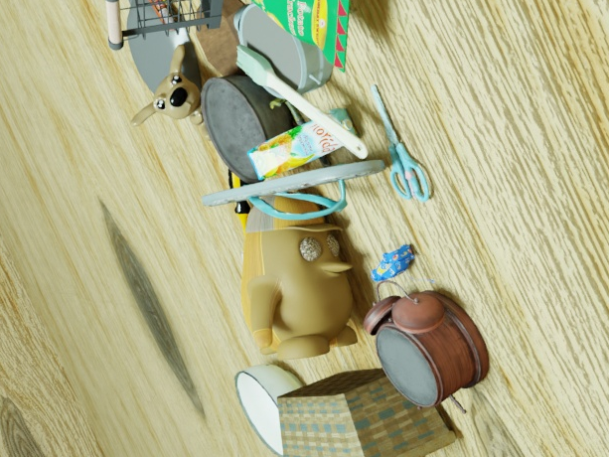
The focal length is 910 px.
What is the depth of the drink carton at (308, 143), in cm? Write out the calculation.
Edge pixels: (253, 167), (351, 121)
Physical size across the view ~ 12.4 cm
Apparent size = sqrt((351 - 253)**2 + (167 - 121)**2) = 108 px
Distance from the camera = focal length * physical size / apparent size = 910 * 12.4 / 108 = 104.5 cm
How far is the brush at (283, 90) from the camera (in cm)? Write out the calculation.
Edge pixels: (237, 49), (364, 158)
Physical size across the view ~ 18.7 cm
Apparent size = sqrt((364 - 237)**2 + (158 - 49)**2) = 167 px
Distance from the camera = focal length * physical size / apparent size = 910 * 18.7 / 167 = 101.9 cm
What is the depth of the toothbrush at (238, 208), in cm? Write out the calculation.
Edge pixels: (227, 169), (244, 232)
Physical size across the view ~ 9.4 cm
Apparent size = sqrt((244 - 227)**2 + (232 - 169)**2) = 65 px
Distance from the camera = focal length * physical size / apparent size = 910 * 9.4 / 65 = 131.6 cm
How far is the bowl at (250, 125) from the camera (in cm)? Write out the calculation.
Edge pixels: (208, 79), (284, 132)
Physical size across the view ~ 11.7 cm
Apparent size = sqrt((284 - 208)**2 + (132 - 79)**2) = 93 px
Distance from the camera = focal length * physical size / apparent size = 910 * 11.7 / 93 = 114.5 cm
